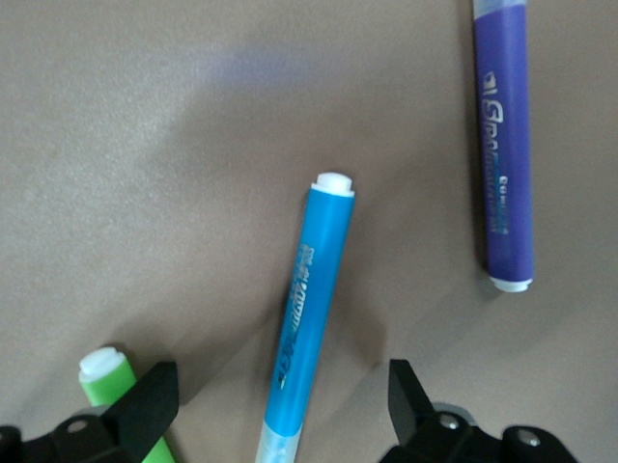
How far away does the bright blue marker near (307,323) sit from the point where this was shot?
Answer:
13.4 cm
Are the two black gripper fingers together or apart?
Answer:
Apart
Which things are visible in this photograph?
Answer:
Three markers and two black gripper fingers are visible over a plain greyish-beige surface.
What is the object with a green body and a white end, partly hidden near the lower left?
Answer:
A green marker
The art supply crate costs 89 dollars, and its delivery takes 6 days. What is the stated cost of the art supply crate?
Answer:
89 dollars
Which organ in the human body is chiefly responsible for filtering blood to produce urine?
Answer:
The kidney
